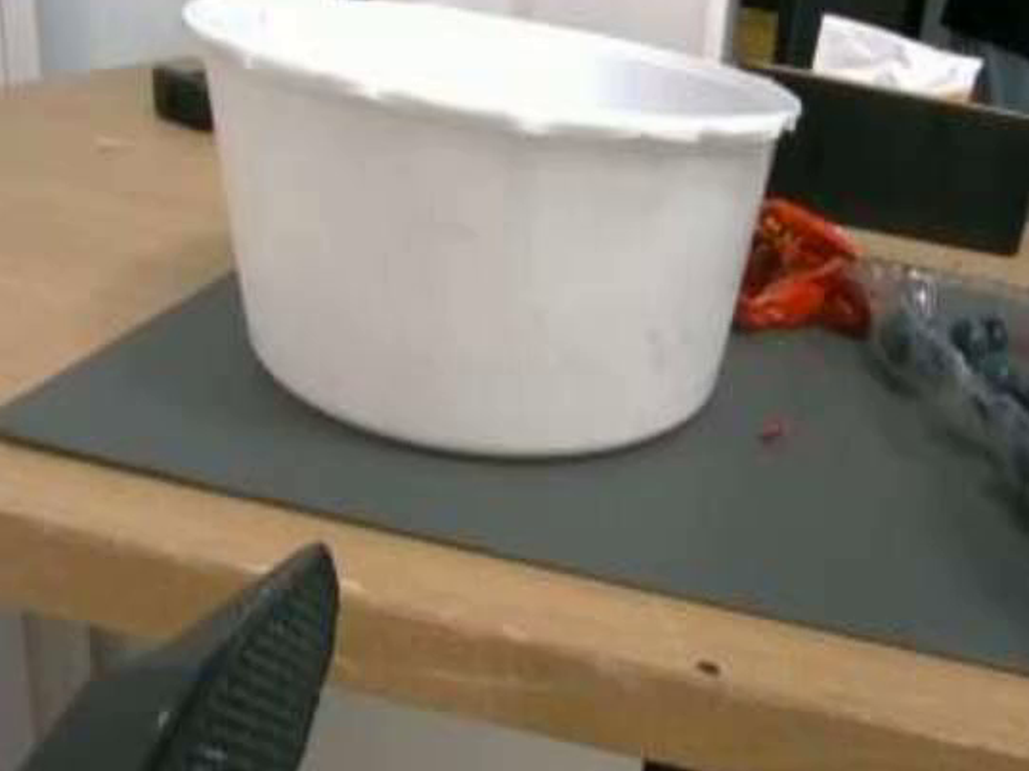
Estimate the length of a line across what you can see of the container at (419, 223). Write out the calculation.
Physical span ~ 17.8 cm
Endpoints: (227, 190), (739, 280)
Span in the image = sqrt((739 - 227)**2 + (280 - 190)**2) = 520 px
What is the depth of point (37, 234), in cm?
43.0
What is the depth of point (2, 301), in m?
0.36
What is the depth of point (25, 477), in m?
0.27
